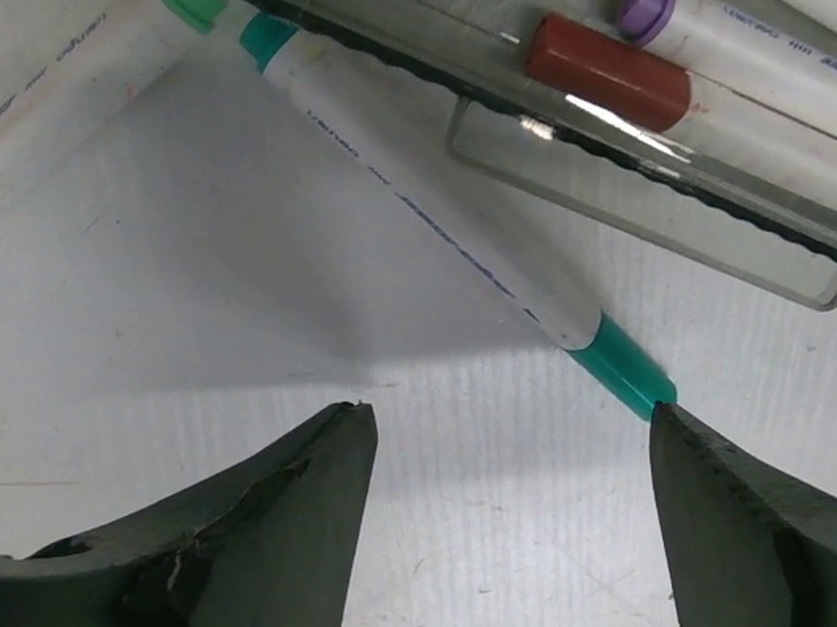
> Left or right: which way does the white green-capped plastic marker at (134, 40) travel to reach the teal-capped marker at (439, 191) in this shot?
right
> To land on the teal-capped marker at (439, 191), should the white green-capped plastic marker at (134, 40) move up or down on screen?
down
